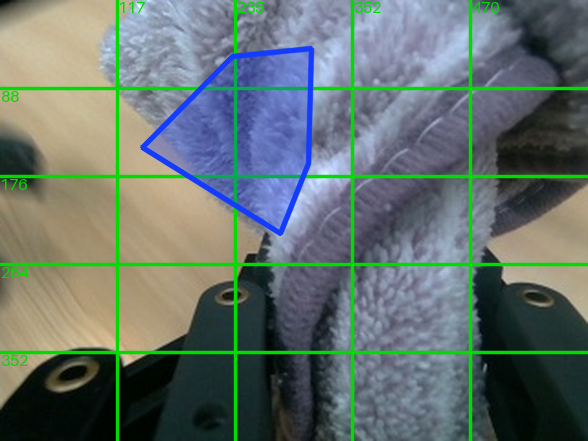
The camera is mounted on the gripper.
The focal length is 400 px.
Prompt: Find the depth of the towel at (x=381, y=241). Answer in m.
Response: 0.066 m

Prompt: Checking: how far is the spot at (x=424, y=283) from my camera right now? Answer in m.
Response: 0.065 m

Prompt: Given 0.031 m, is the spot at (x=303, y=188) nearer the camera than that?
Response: no

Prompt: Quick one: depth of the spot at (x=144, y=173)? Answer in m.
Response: 0.211 m

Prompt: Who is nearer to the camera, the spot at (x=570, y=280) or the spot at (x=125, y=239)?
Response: the spot at (x=570, y=280)

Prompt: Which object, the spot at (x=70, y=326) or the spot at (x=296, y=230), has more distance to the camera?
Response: the spot at (x=70, y=326)

